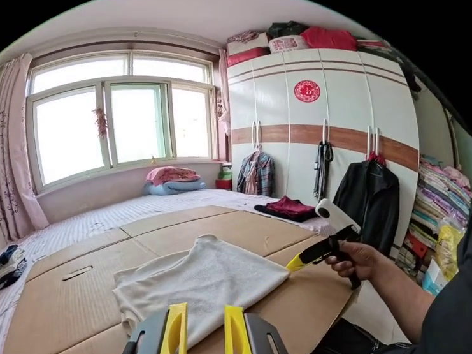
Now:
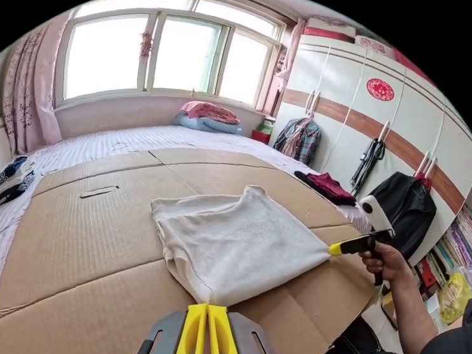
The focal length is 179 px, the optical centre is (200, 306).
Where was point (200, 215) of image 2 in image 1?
[152, 276]
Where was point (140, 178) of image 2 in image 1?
[110, 255]
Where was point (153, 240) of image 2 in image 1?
[116, 307]
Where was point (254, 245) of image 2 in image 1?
[201, 290]
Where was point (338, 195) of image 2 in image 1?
[298, 212]
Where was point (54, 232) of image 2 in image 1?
[42, 312]
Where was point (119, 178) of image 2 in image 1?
[93, 258]
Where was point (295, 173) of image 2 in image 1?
[255, 208]
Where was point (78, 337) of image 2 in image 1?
out of view
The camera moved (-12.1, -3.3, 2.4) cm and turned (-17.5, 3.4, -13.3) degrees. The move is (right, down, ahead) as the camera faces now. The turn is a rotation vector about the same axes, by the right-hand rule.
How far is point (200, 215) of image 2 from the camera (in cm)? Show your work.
In image 1: (152, 276)
Lens distortion: too large to triangulate
Depth by eye ≈ 39.9 cm
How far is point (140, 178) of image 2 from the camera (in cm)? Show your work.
In image 1: (110, 255)
Lens distortion: too large to triangulate
Depth by eye ≈ 55.7 cm
